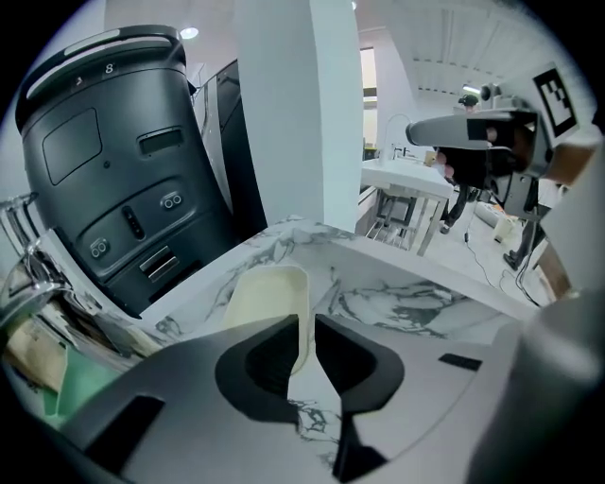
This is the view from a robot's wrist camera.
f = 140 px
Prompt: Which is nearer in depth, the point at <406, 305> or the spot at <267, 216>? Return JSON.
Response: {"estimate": "point at <406, 305>"}

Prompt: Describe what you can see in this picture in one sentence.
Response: A fisheye view over a gripper shows a pale utensil in front of a white marble-patterned surface, with a big dark appliance-like object on the left and another robotic device, a white table and a person in the background on the right.

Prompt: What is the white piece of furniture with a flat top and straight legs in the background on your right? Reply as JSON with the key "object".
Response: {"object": "table"}

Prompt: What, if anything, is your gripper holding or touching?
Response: A cream spatula-like utensil

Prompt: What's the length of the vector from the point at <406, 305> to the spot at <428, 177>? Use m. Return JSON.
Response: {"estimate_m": 0.714}

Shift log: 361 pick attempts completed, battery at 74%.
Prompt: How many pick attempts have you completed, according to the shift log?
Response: 361 pick attempts

